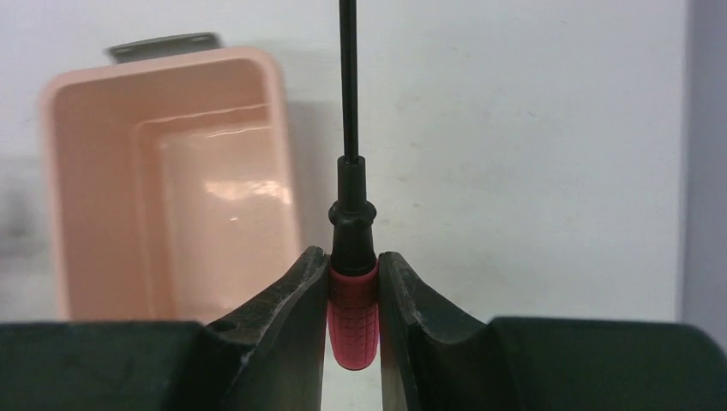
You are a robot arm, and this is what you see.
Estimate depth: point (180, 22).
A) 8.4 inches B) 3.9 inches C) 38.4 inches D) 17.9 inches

D

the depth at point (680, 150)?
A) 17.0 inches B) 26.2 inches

A

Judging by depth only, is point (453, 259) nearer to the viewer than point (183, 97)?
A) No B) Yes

A

